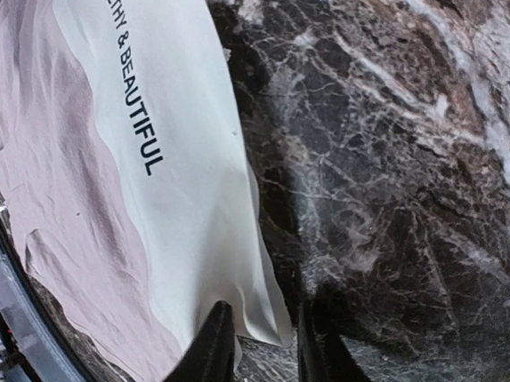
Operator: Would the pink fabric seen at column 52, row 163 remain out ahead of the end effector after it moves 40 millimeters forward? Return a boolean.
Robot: True
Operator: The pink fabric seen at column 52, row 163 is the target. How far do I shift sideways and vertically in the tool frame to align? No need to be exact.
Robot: 13 centimeters to the left / 3 centimeters up
